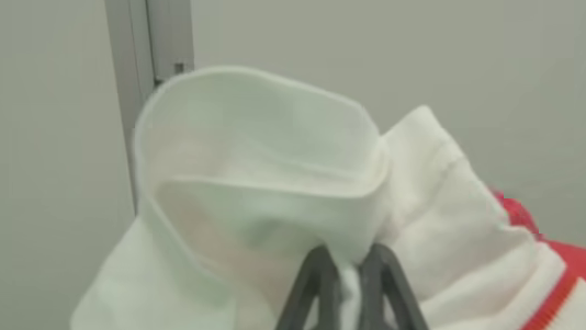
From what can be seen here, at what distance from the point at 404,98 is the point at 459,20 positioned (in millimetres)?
108

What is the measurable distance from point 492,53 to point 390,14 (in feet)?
0.521

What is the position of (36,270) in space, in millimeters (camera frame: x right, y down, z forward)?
(-222, 93, 490)

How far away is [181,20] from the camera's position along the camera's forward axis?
48.8 centimetres

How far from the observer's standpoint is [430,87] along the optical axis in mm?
617

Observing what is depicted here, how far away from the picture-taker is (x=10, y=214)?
0.469 metres

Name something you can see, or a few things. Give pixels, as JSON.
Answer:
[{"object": "garment", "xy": [209, 286]}]

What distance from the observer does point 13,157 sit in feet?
1.509

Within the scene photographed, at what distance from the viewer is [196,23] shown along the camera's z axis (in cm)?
49.2

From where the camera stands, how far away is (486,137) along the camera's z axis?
2.229 feet

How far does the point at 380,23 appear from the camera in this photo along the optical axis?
0.567 meters

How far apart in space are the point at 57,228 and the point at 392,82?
0.360m

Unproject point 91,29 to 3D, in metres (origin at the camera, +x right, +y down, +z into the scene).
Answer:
(-0.156, -0.105, 0.459)

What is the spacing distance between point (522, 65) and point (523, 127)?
0.085m

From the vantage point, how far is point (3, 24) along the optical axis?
0.433m
